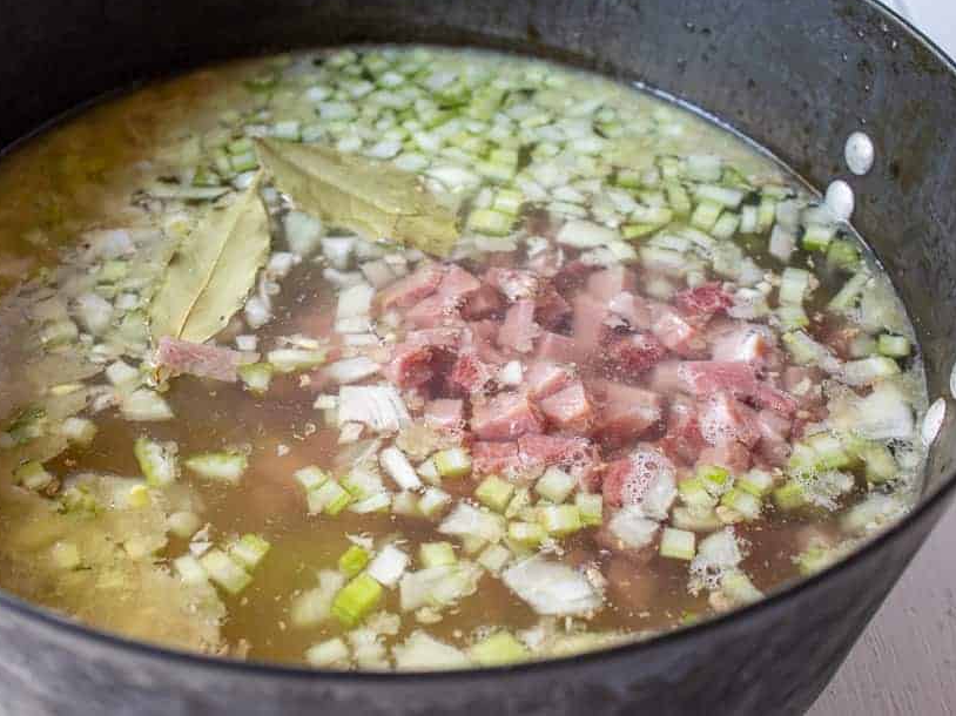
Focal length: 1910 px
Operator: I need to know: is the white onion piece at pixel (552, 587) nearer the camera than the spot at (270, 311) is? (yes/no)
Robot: Yes.
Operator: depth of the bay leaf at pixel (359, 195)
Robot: Roughly 21.5 inches.
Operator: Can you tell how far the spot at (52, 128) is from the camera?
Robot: Roughly 22.7 inches.
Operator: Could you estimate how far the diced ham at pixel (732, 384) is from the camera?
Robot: Roughly 19.2 inches.
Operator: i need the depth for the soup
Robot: Roughly 19.2 inches.
